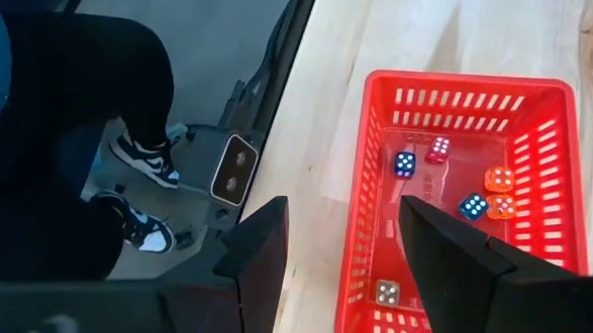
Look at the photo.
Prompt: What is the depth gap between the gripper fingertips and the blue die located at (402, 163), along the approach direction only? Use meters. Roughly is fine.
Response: 0.11

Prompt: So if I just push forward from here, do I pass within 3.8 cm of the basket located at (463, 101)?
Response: No.

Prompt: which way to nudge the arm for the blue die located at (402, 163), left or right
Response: right

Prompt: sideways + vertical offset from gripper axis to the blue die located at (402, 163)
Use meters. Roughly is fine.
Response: right: 0.05 and down: 0.03

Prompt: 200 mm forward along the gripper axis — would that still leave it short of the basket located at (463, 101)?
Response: No.

